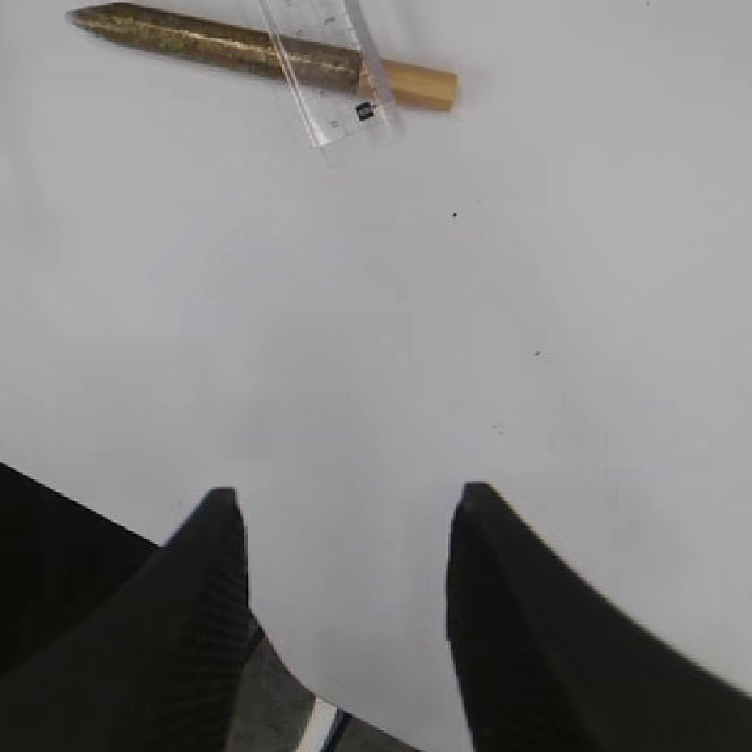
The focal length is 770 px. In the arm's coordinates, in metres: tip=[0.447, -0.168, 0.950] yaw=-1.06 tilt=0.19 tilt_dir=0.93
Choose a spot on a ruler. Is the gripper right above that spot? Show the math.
Ruler: at (337, 116)
Spot straight below the gripper: (368, 303)
Error right in the picture ≈ -0.011 m
Error up in the picture ≈ 0.065 m
Picture right, in the arm's axes = (cos(yaw), sin(yaw)) = (cos(-1.06), sin(-1.06)) = (0.489, -0.872)
Picture up, in the arm's axes = (-sin(yaw), cos(yaw)) = (0.872, 0.489)
Move = error right × picture right + error up × picture up = -0.011 × (0.489, -0.872) + 0.065 × (0.872, 0.489) = (0.051, 0.041) m
New position = tip + move = (0.447, -0.168) + (0.051, 0.041) = (0.498, -0.127) m
Length of the move = √(0.051² + 0.041²) = 0.065 m
Lined up (within 0.02 m)? 0.065 ≥ 0.02, so no
